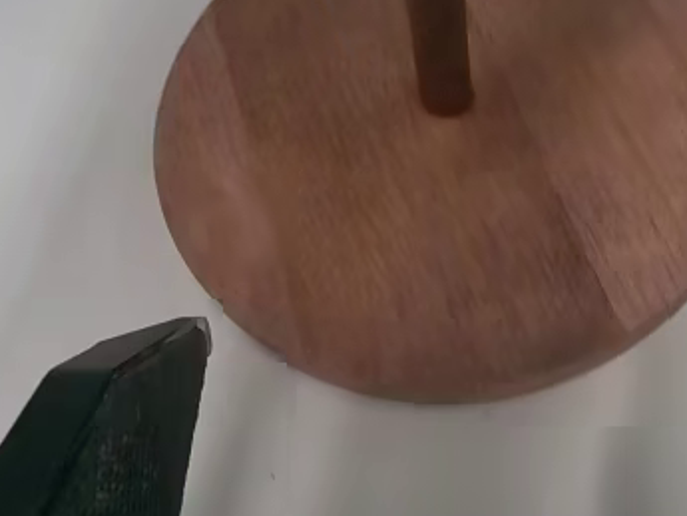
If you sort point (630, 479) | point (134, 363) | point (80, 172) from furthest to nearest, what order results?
point (80, 172) > point (630, 479) > point (134, 363)

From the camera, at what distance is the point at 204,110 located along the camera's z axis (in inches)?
7.58

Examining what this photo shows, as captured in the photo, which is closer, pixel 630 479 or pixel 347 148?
pixel 630 479

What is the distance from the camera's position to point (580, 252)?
0.513 ft

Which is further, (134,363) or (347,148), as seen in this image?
(347,148)

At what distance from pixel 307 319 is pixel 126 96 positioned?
9.2cm

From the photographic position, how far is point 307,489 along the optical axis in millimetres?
161

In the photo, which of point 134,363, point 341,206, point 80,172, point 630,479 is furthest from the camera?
point 80,172

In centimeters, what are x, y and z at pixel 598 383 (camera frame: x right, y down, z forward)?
(5.2, 2.6, 15.6)

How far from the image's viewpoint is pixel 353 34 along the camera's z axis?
19.2 cm

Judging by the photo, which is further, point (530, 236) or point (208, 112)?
point (208, 112)

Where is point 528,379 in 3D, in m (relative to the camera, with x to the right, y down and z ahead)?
(0.036, 0.024, 0.150)

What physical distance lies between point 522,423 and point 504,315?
0.074 feet

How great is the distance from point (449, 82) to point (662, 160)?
0.05 metres

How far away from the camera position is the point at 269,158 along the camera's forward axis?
0.18 m

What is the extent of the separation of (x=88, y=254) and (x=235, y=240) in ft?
0.15

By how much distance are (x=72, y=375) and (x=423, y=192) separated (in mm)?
104

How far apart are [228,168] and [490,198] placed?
2.40 inches

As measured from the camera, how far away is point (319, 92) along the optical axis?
0.19 m

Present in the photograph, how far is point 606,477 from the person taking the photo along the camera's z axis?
0.15m

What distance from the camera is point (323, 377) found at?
16.2cm

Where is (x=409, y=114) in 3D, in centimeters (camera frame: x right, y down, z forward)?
(1.5, -3.3, 17.9)

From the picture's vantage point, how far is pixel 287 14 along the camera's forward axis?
0.655ft
